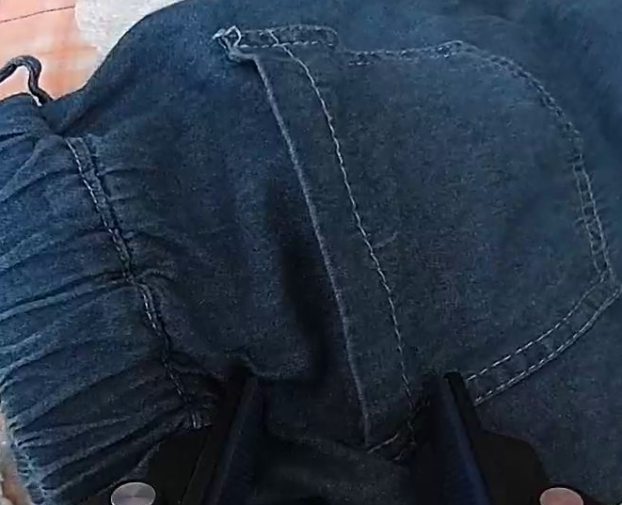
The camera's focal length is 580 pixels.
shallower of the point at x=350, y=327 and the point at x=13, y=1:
the point at x=350, y=327
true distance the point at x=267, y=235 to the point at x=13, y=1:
20.0 centimeters
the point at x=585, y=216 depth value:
15.1 centimeters
